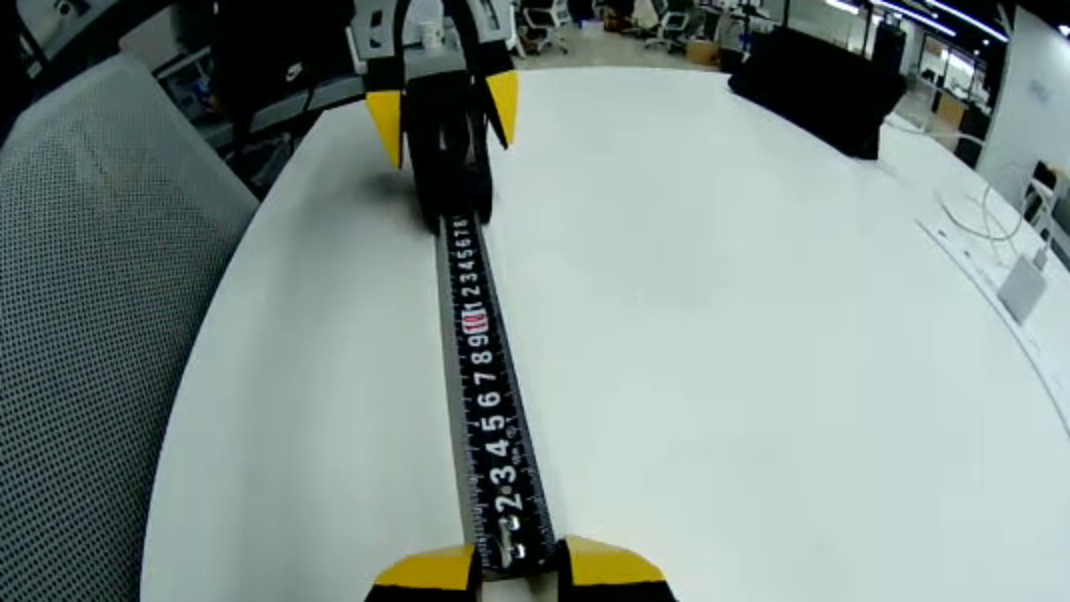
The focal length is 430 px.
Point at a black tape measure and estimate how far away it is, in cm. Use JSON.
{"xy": [515, 539], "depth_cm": 11.9}
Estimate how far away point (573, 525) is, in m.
0.130
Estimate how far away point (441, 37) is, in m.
0.937
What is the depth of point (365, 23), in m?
0.186
